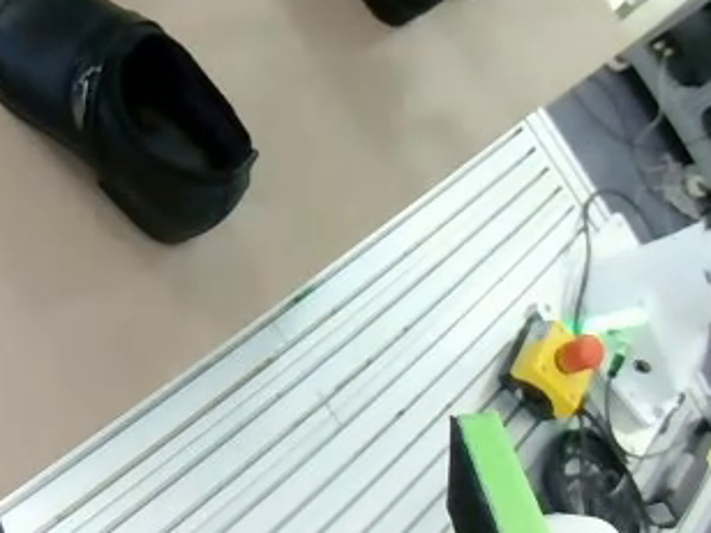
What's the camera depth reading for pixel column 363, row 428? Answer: approximately 78.5 centimetres
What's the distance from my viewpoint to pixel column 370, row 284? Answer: approximately 83.8 centimetres
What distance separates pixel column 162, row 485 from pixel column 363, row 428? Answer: approximately 21.0 centimetres
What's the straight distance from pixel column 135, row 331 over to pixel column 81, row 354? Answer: approximately 4.1 centimetres
